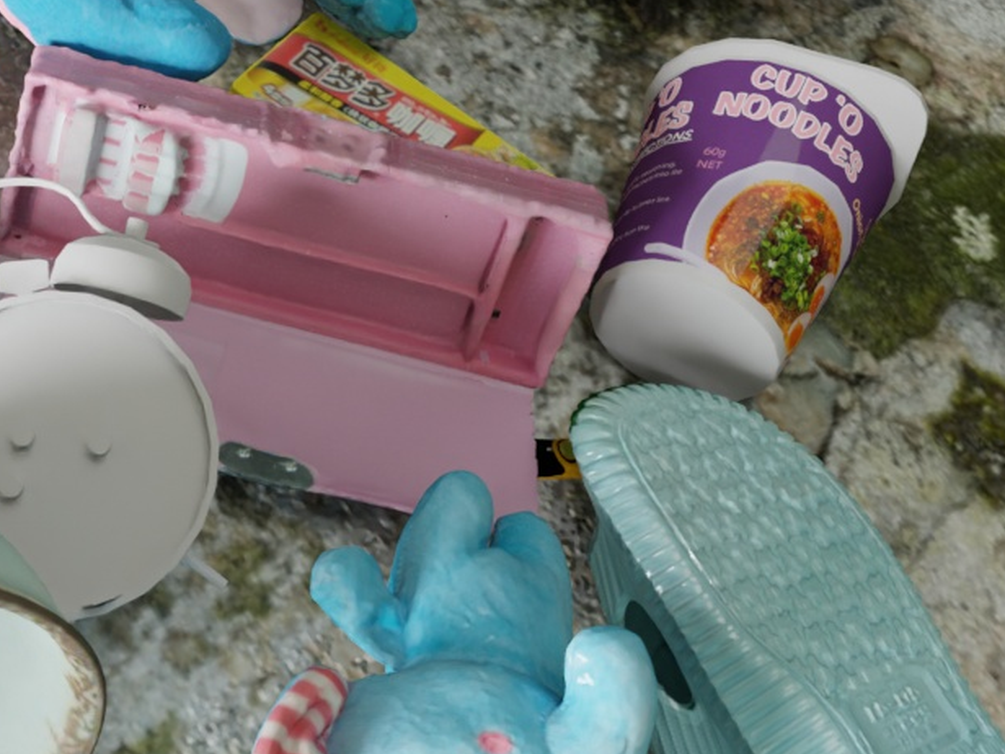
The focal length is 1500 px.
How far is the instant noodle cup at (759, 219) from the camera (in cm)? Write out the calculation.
Edges: (804, 50), (707, 392)
Real span ≈ 15.4 cm
Span in pixels = sqrt((804 - 707)^2 + (392 - 50)^2) = 355 px
Distance = focal length * real span / span in pixels = 1500 * 15.4 / 355 = 65.1 cm
